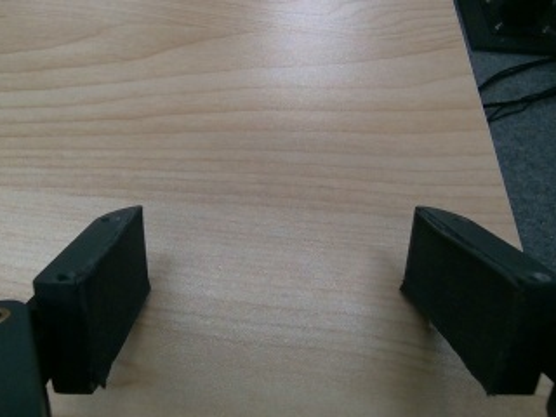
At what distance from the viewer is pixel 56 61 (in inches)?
5.62

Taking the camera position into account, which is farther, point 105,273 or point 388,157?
point 388,157

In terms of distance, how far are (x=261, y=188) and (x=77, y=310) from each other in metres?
0.07

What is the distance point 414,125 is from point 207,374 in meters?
0.11

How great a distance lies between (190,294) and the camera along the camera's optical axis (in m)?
0.10

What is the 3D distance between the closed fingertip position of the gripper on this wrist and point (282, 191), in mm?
14

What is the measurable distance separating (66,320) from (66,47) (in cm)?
13.1

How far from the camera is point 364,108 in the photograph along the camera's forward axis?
140 mm

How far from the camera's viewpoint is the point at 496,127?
1.13 metres

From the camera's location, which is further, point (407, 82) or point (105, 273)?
point (407, 82)

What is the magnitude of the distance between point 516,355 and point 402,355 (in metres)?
0.04

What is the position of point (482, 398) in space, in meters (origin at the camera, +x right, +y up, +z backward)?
(0.049, -0.046, -0.096)

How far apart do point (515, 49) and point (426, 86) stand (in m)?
1.41

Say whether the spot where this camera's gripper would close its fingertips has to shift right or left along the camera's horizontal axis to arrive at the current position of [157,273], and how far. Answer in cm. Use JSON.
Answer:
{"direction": "left", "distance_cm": 3.3}

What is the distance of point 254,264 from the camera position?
0.354ft

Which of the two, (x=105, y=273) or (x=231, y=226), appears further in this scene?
(x=231, y=226)

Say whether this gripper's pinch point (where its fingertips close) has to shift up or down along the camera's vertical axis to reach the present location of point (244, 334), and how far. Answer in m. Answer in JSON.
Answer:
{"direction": "down", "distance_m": 0.026}

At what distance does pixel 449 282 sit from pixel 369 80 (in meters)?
0.10

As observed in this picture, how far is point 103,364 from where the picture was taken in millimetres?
68

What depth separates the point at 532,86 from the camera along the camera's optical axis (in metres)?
1.22

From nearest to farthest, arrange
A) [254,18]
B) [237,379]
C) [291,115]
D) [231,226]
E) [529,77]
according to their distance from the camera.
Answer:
[237,379]
[231,226]
[291,115]
[254,18]
[529,77]

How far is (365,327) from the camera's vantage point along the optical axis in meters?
0.10

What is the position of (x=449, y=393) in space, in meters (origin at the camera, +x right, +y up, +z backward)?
(0.042, -0.045, -0.096)

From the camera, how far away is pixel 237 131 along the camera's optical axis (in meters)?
0.13

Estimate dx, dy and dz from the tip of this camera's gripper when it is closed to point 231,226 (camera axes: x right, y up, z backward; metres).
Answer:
(-0.013, 0.001, 0.000)

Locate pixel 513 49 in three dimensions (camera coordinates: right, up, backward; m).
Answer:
(0.756, 0.513, -1.279)

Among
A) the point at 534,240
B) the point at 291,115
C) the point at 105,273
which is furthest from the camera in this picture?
the point at 534,240
